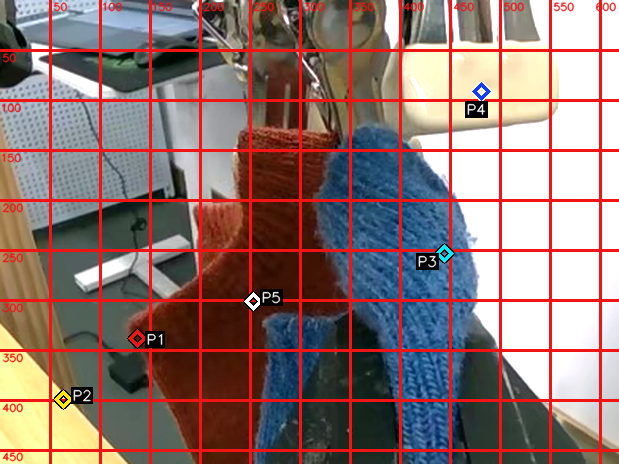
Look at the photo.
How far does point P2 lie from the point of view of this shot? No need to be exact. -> Approximately 32 cm.
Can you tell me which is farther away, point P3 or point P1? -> Point P1.
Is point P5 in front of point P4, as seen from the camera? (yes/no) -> No.
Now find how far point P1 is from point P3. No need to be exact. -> Approximately 8 cm.
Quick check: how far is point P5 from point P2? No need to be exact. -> Approximately 23 cm.
